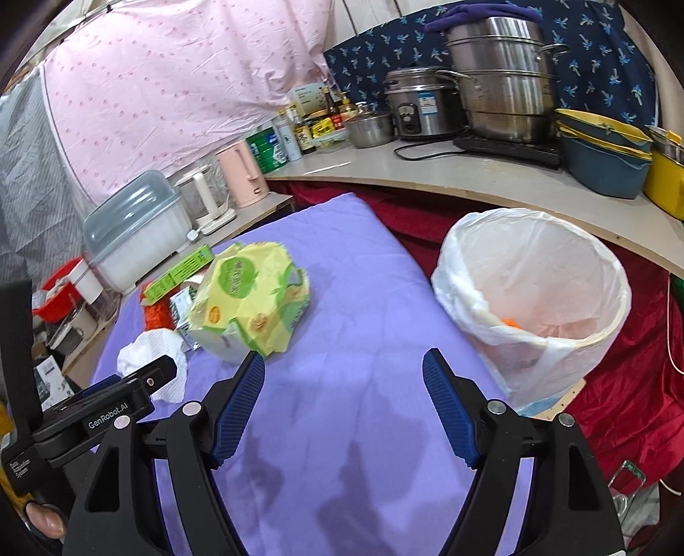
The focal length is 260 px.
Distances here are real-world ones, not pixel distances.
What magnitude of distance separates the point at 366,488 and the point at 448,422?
14.1cm

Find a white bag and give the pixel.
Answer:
[535, 291]

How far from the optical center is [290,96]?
3.361 feet

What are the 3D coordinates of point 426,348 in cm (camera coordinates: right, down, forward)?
(8.3, 6.1, 25.3)

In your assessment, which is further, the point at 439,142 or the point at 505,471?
the point at 439,142

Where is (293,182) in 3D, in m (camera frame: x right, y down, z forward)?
(-0.184, -0.382, 0.898)

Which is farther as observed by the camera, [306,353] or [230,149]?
[230,149]

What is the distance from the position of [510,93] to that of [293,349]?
638mm

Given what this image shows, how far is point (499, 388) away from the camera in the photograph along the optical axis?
0.20 metres

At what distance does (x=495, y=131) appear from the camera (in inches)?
18.22

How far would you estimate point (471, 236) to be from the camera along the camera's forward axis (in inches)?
13.10

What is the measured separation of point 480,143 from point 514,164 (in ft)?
0.32

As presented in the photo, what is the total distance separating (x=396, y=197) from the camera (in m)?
0.66

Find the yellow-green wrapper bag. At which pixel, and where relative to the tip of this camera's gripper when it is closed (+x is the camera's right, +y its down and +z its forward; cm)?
[252, 304], offset (-9.9, -1.9, 14.4)

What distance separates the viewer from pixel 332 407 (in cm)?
22.9

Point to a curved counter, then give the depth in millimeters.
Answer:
(449, 175), 470 millimeters

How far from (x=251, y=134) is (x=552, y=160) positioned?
1.13 meters

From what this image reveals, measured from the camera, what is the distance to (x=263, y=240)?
54.0 cm

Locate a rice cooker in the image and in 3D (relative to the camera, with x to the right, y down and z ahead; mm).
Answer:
(419, 103), at (228, -555, 634)

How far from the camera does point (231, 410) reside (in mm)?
76

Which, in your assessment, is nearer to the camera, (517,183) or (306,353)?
(306,353)
